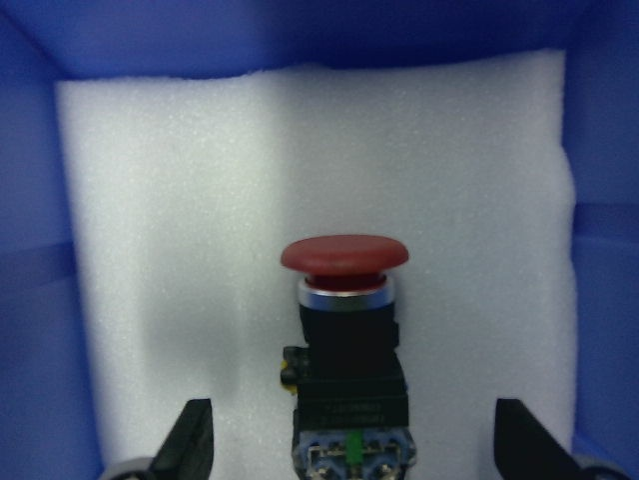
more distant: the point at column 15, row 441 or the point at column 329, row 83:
the point at column 329, row 83
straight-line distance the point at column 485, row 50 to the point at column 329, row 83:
5.2 centimetres
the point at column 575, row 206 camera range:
15.7 centimetres
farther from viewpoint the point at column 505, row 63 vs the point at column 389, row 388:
the point at column 505, row 63
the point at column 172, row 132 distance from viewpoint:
15.6 centimetres
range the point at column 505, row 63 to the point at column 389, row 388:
11.2 centimetres
